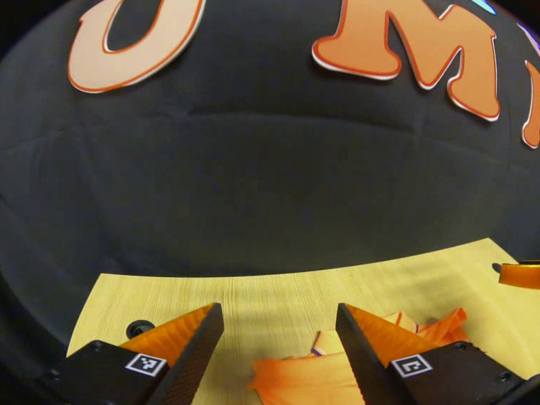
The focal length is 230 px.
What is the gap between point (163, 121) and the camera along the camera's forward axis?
0.807 ft

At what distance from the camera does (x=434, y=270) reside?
40.4 cm

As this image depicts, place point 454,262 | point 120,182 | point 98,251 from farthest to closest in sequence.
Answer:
point 454,262 > point 98,251 > point 120,182

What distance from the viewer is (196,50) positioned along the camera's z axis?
201mm

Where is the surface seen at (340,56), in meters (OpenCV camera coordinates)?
(0.081, -0.201, 0.210)

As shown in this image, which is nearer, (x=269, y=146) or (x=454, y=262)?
(x=269, y=146)

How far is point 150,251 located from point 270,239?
217mm

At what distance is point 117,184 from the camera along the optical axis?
0.28 m

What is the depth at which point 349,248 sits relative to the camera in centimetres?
40.0

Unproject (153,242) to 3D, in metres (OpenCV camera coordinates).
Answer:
(-0.201, 0.075, 0.348)

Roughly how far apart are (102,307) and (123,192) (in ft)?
0.91

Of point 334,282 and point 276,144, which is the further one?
point 334,282

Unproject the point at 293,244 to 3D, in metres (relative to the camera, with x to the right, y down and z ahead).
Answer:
(0.040, 0.080, 0.377)

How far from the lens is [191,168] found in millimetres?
287

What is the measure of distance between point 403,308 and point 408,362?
37.2 centimetres

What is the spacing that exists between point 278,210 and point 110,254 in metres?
0.34

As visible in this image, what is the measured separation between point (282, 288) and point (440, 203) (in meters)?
0.37

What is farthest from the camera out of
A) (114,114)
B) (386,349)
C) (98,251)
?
(98,251)

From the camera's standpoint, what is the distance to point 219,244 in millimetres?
361

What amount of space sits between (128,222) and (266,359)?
0.32 metres

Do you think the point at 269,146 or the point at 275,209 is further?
the point at 275,209

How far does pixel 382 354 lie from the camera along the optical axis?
0.07 metres

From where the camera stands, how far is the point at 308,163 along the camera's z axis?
29.6 cm
